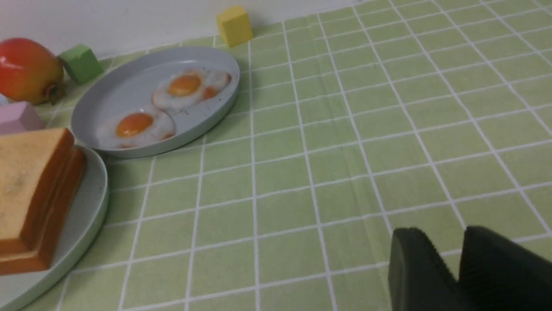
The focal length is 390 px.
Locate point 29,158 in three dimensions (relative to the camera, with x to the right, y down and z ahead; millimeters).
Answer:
(-215, -4, 331)

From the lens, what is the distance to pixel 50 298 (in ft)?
0.936

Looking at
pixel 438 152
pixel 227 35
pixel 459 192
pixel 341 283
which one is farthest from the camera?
pixel 227 35

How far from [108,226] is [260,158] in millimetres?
139

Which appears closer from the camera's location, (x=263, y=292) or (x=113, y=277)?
(x=263, y=292)

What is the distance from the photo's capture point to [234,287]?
265 mm

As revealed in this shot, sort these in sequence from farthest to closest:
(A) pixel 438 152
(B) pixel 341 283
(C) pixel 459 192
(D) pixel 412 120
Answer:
1. (D) pixel 412 120
2. (A) pixel 438 152
3. (C) pixel 459 192
4. (B) pixel 341 283

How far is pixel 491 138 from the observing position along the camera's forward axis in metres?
0.319

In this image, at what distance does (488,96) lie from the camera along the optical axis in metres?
0.355

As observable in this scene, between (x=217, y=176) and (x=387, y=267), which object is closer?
(x=387, y=267)

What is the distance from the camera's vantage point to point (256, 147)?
14.26 inches

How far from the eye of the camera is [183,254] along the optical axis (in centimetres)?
29.2

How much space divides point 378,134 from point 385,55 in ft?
0.432

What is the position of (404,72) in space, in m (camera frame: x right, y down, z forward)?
(0.124, -0.093, 0.405)

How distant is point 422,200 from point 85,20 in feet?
1.628

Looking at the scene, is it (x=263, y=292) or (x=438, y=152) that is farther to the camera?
(x=438, y=152)

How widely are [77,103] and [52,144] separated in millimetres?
115

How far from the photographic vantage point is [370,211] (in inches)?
11.33

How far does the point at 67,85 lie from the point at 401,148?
1.434ft

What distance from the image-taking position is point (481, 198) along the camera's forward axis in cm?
27.9

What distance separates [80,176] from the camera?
36.7 centimetres

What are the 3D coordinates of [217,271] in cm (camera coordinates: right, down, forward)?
(-4.7, 7.7, 27.6)

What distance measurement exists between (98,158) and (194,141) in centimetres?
8.7
